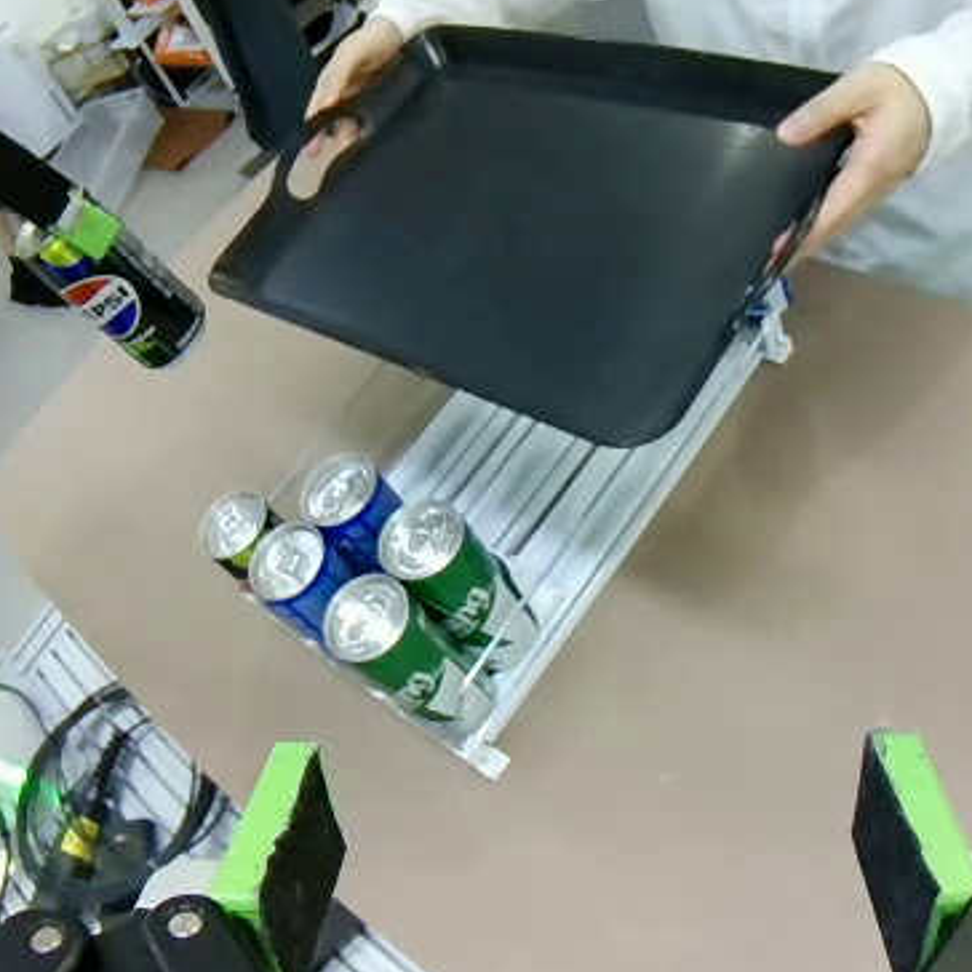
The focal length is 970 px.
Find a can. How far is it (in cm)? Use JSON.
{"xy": [383, 634], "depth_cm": 49.5}
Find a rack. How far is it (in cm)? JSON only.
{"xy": [559, 506], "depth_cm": 68.1}
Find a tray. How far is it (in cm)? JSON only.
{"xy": [548, 225], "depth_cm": 59.8}
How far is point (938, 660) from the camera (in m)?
0.551
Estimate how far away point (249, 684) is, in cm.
67.3
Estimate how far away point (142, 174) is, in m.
3.031
